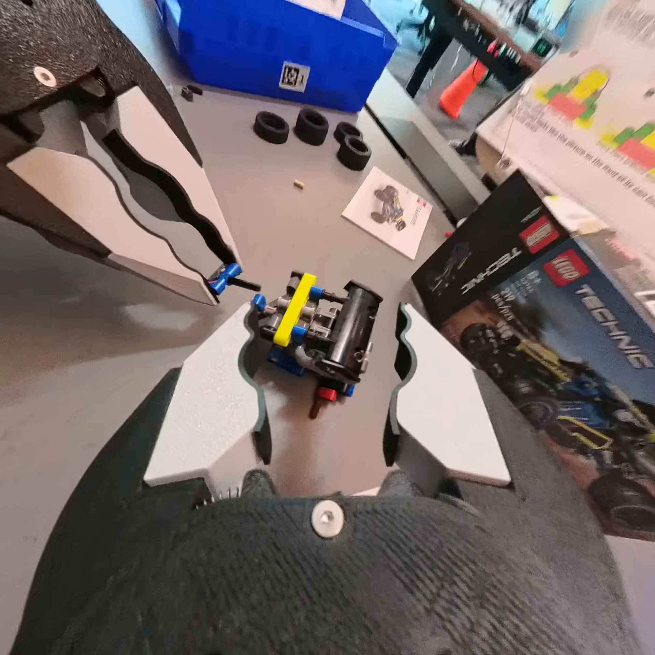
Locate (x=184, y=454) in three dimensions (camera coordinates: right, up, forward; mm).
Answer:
(-33, -29, 64)

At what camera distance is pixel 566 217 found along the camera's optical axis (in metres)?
0.194

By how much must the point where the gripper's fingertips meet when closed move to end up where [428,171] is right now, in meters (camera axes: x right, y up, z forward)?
(0.172, 0.251, 0.315)

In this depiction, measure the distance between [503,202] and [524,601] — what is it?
0.252 m

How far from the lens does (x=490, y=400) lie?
0.078m

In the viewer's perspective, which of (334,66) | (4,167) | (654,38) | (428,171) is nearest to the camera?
(4,167)

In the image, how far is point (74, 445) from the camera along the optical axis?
154mm

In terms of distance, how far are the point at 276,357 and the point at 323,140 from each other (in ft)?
1.106

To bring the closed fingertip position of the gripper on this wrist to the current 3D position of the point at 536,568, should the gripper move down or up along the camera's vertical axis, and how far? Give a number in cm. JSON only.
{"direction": "down", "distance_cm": 5.4}

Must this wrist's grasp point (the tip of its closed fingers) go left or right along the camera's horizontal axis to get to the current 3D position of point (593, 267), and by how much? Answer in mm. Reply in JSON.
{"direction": "right", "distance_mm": 169}

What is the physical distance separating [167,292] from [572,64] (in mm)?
459

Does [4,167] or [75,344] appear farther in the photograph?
[75,344]

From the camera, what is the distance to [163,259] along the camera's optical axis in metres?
0.144

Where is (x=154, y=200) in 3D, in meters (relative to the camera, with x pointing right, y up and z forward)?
(-0.109, 0.080, 0.172)

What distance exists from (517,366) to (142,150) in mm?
285

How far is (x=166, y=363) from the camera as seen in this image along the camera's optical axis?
0.189 metres

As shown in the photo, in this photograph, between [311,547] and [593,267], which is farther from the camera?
[593,267]

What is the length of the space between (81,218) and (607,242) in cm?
31.0

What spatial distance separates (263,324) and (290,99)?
0.413 metres

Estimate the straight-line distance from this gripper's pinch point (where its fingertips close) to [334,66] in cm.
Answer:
42.2

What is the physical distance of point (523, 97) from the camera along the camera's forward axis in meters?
0.308

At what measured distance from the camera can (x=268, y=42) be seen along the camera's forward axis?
13.17 inches

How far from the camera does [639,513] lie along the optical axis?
0.176 meters

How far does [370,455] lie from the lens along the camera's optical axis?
0.693 feet

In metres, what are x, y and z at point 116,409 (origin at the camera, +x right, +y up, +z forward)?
(-0.129, -0.050, 0.168)

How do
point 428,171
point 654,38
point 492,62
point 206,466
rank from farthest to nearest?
point 492,62 → point 428,171 → point 654,38 → point 206,466
